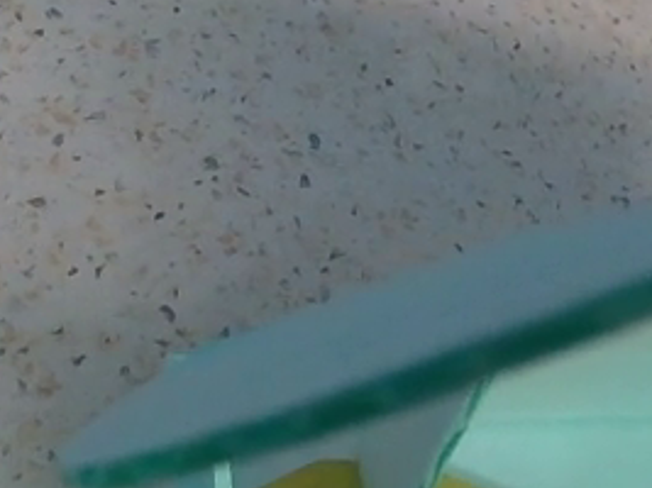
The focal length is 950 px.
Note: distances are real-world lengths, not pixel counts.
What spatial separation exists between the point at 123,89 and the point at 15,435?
0.082m

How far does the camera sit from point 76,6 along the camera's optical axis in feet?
0.737

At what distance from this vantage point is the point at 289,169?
22.4 centimetres

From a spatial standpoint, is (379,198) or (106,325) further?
(379,198)

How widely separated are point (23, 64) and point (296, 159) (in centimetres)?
6.6

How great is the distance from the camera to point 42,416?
0.601ft

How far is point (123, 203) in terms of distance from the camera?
0.207 meters

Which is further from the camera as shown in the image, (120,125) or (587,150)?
(587,150)

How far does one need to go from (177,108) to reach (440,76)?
7.3 cm

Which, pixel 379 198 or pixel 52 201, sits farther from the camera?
pixel 379 198

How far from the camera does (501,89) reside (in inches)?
10.12

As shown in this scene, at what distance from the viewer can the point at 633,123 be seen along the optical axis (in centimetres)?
26.8

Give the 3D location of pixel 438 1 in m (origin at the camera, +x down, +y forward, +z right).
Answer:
(-0.069, 0.264, 0.032)

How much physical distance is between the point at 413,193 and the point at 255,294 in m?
0.050

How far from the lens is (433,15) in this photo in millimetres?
261

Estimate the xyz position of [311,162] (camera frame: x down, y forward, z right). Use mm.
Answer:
(-20, 227, -3)

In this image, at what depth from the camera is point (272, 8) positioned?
24.3cm

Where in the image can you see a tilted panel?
[599,286]
